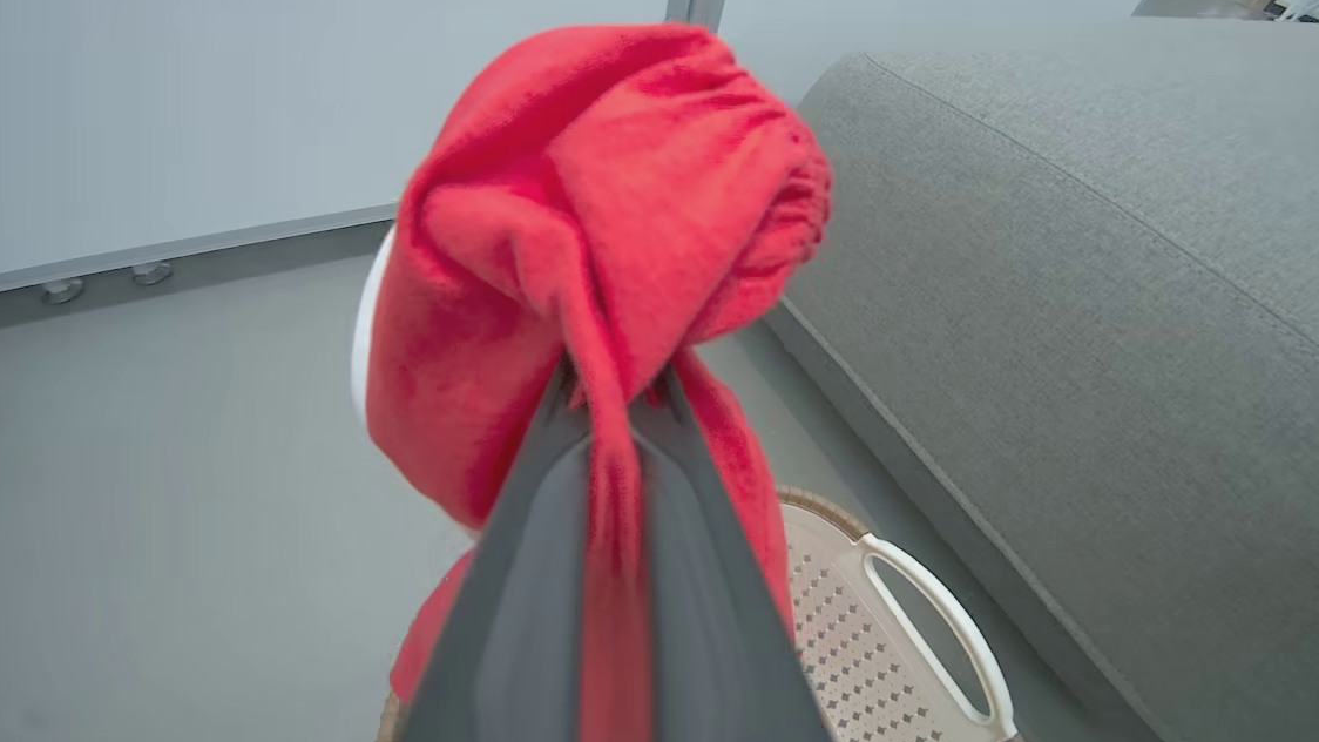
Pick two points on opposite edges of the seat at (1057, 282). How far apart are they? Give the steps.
Actual size ~ 47.9 cm
Endpoints: (1057, 28), (1057, 672)
Size in the image = 672 - 28 = 644 px
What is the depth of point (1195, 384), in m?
0.28
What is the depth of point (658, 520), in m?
0.07
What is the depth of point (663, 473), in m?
0.07
